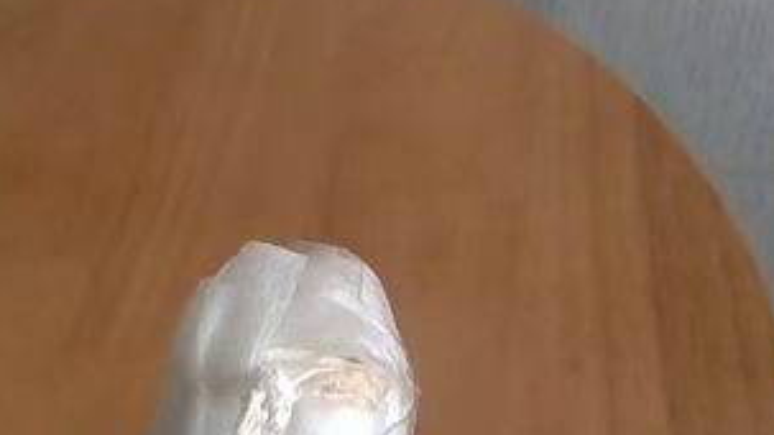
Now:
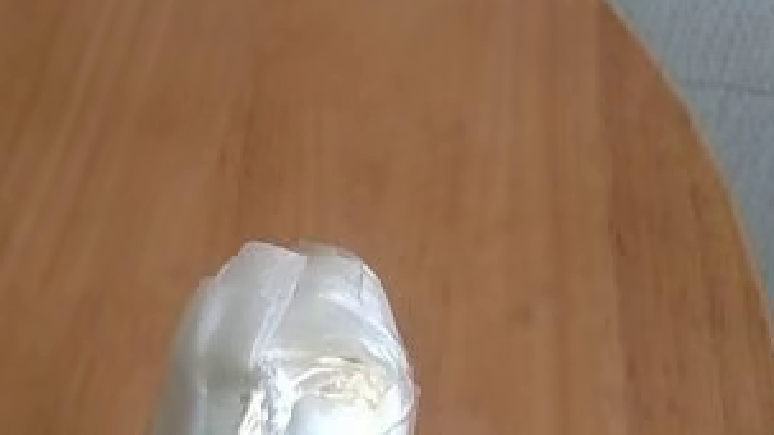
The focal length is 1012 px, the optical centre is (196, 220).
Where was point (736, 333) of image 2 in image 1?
[765, 379]
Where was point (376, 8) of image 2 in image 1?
[436, 107]
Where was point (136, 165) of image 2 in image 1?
[229, 243]
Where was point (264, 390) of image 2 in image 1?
moved
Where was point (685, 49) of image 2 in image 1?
[720, 141]
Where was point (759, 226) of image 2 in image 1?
out of view
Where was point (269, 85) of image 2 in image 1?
[343, 174]
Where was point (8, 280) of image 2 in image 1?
[120, 341]
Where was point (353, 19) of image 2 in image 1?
[416, 116]
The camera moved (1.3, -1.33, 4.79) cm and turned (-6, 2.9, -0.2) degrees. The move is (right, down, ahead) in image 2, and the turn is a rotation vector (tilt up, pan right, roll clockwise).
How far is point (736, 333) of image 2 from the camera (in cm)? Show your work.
In image 1: (765, 379)
Lens distortion: small
Without the rotation = (765, 379) rotated by (6, -2.9, 0.2) degrees = (693, 271)
Shift in y = 271 - 333 = -62 px
Pixels from centre = 271 - 220 = 51 px
Depth = (focal length * move down - pixels from centre * move ahead) / shift = (1012 * (-1.33) - 51 * 4.79) / (-62) = (-1345.96 - 244.29) / (-62) = -1590.25 / (-62) = 25.6 cm
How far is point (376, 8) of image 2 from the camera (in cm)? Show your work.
In image 1: (436, 107)
Lens distortion: small
Without the rotation = (436, 107) rotated by (6, -2.9, 0.2) degrees = (387, 1)
Shift in x = 387 - 376 = 11 px
Pixels from centre = 387 - 196 = 191 px
Depth = (focal length * move right - pixels from centre * move ahead) / shift = (1012 * 1.3 - 191 * 4.79) / 11 = (1315.6 - 914.89) / 11 = 400.71 / 11 = 36.4 cm
